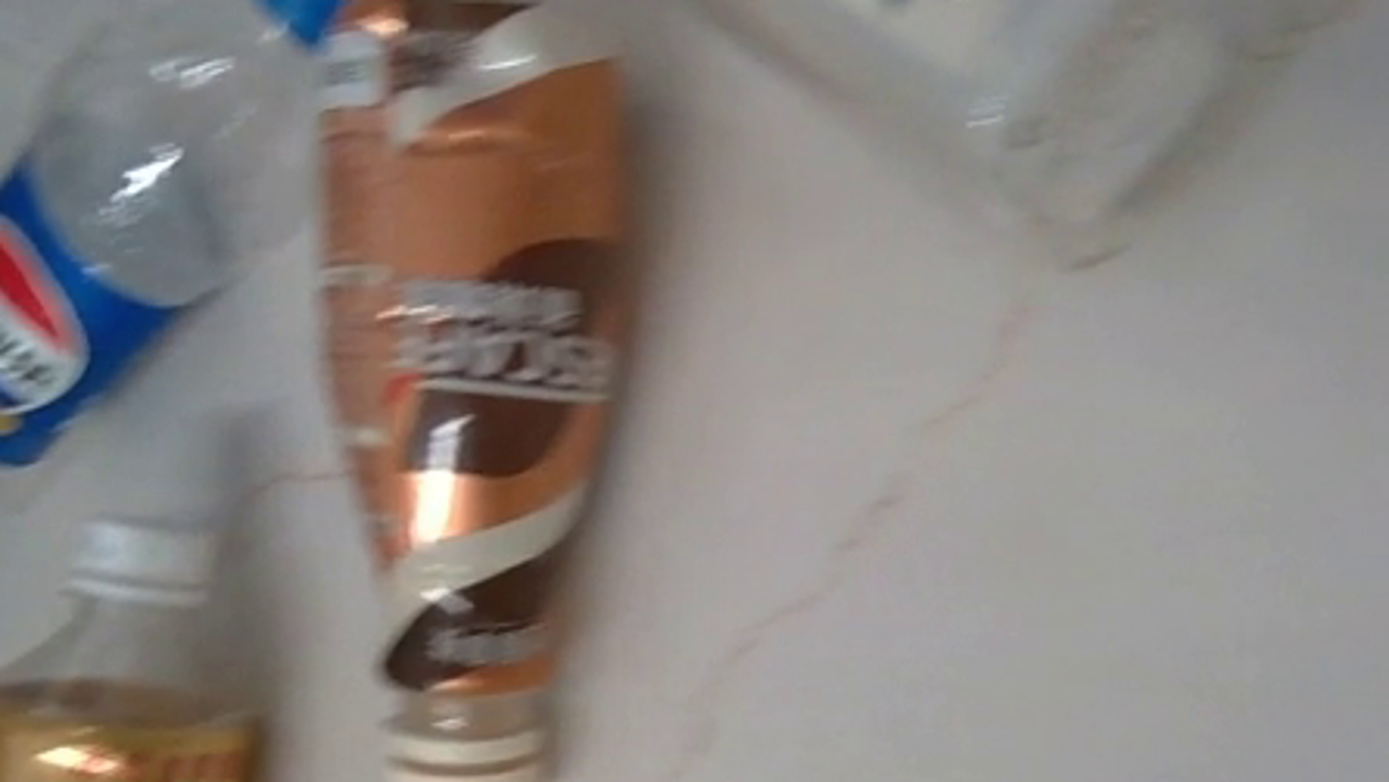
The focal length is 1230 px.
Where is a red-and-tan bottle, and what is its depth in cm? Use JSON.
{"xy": [474, 110], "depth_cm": 22.6}
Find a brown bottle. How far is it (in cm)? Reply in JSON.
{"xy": [101, 758], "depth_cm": 27.4}
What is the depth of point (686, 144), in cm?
26.7
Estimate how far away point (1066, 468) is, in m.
0.222
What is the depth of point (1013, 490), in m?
0.227
